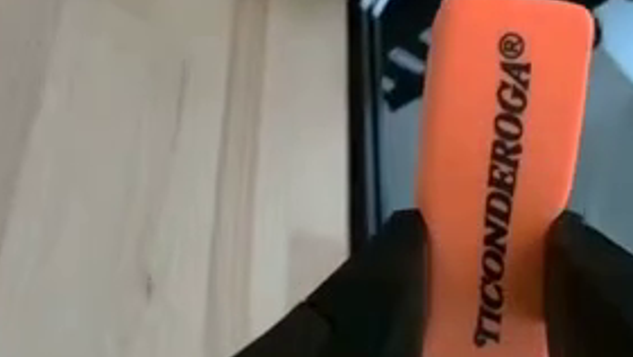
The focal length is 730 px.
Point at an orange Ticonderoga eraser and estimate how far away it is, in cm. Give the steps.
Pixel: (500, 199)
Endpoints: (417, 176), (570, 195)
Apparent span = √((570 − 417)² + (195 − 176)²) = 154 px
True span ≈ 2.1 cm
Distance = focal length × true span / apparent span = 730 × 2.1 / 154 = 10.0 cm
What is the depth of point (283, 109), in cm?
43.7
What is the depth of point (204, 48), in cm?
41.0
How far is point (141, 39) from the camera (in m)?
0.378
